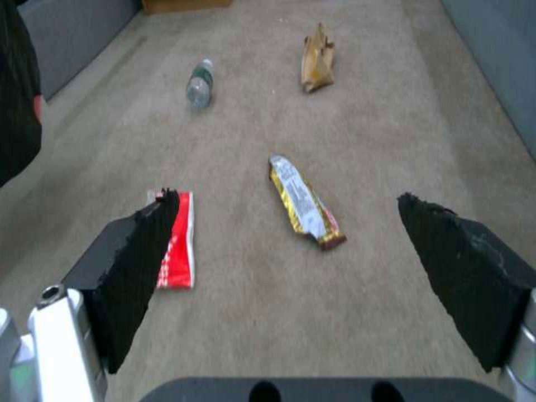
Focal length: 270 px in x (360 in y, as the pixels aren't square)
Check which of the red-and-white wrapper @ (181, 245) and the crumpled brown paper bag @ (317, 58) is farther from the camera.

the crumpled brown paper bag

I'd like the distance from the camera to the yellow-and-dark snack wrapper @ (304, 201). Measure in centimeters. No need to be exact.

approximately 45 cm

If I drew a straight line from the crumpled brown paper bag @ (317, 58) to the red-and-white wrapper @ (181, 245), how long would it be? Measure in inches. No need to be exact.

approximately 19 in

